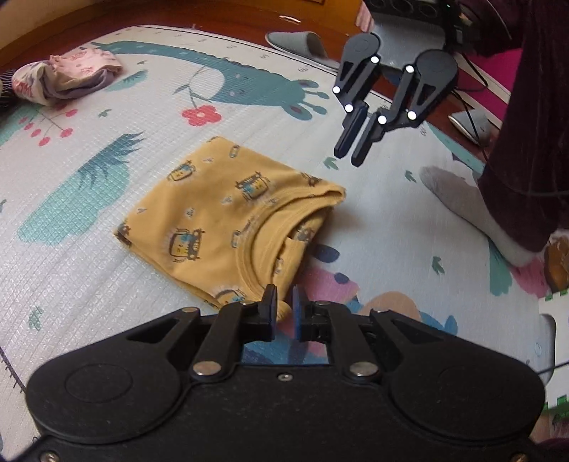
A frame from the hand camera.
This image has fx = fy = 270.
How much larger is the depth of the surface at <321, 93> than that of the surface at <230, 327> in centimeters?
38.6 centimeters
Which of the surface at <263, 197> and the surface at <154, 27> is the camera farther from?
the surface at <154, 27>
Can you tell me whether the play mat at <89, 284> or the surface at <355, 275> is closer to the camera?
the play mat at <89, 284>
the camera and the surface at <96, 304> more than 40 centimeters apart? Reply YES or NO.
NO
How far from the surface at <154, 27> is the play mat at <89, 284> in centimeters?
90.0 centimeters
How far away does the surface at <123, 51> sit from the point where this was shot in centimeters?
48.0 centimeters
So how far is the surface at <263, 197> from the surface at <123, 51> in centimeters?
63.3 centimeters
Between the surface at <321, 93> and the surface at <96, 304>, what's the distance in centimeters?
49.8 centimeters
